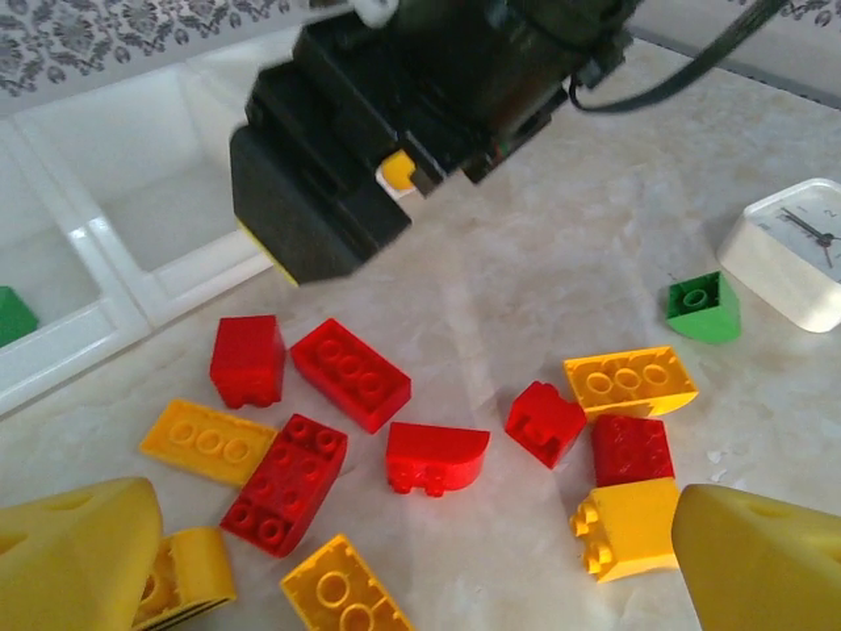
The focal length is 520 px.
In a left-right flipped copy of this picture, which side would the legos be on relative to the white clock, left or right?
right
Rotating the picture 90 degrees counterclockwise, which would sit farther left, the legos or the white clock?
the white clock
If the white clock were shoved to the right across the picture, would it head toward the edge or the middle?
the edge
